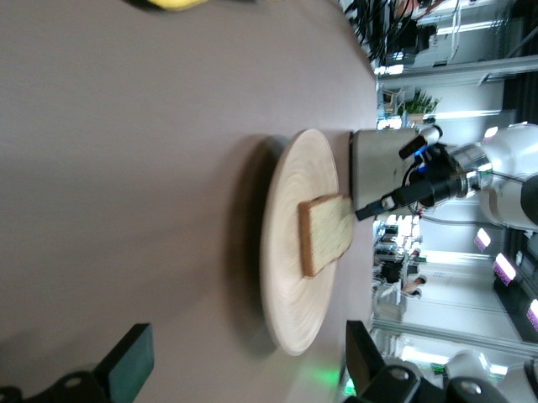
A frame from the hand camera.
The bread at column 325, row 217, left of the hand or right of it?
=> Right.
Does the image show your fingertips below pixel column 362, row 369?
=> No.
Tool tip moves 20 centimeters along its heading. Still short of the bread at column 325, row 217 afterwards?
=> Yes.
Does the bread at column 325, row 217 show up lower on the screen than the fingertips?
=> No.
